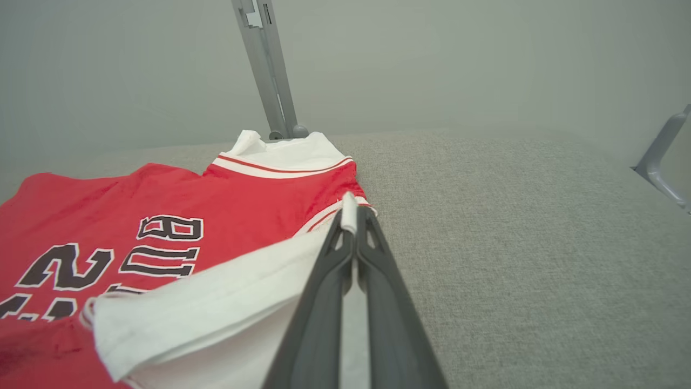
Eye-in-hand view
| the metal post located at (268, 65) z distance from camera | 541 mm |
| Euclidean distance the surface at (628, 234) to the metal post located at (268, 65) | 592 mm |
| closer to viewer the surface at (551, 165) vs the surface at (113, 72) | the surface at (551, 165) |
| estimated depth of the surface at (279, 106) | 592 mm |
